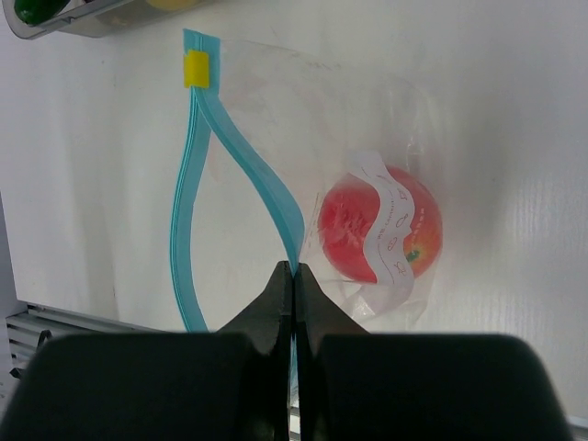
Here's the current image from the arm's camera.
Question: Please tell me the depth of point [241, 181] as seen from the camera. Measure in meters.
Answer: That's 0.366 m.

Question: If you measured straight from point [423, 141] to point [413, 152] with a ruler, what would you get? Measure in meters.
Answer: Around 0.011 m, point to point.

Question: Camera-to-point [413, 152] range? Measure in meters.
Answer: Depth: 0.283 m.

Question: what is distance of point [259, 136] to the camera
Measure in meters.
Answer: Roughly 0.334 m.

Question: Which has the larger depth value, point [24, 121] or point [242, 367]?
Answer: Point [24, 121], by depth.

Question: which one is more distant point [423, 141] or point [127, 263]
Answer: point [127, 263]

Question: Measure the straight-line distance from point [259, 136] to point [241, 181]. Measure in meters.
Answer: Roughly 0.054 m.

